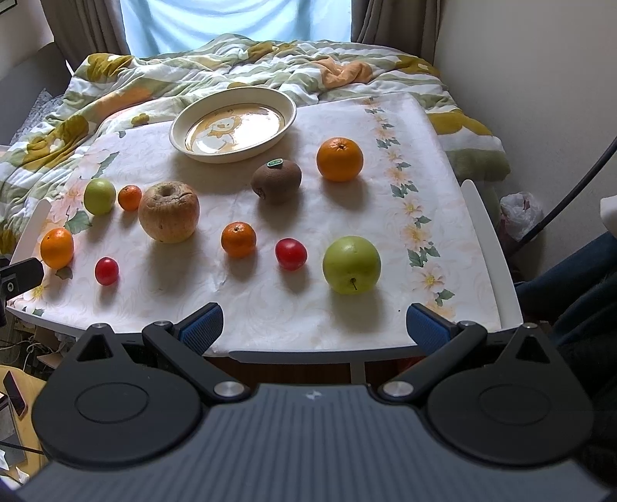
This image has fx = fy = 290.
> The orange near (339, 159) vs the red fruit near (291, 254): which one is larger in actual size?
the orange
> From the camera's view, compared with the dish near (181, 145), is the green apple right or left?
right
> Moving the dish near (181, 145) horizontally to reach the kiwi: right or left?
right
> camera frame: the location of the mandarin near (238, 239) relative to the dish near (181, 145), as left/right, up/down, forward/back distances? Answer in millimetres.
right: 120 mm, down: 138 mm, back: 103 mm
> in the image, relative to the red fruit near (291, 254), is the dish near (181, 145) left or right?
left
